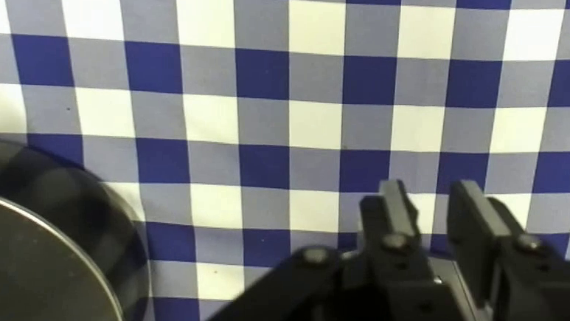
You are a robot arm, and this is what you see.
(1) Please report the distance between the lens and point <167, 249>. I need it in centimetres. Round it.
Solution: Looks like 51 centimetres.
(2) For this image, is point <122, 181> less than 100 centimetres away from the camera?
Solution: yes
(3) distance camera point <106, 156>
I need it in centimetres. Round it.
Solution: That's 48 centimetres.
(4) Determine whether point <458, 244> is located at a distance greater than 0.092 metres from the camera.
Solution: yes
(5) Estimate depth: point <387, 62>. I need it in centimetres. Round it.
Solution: Roughly 44 centimetres from the viewpoint.
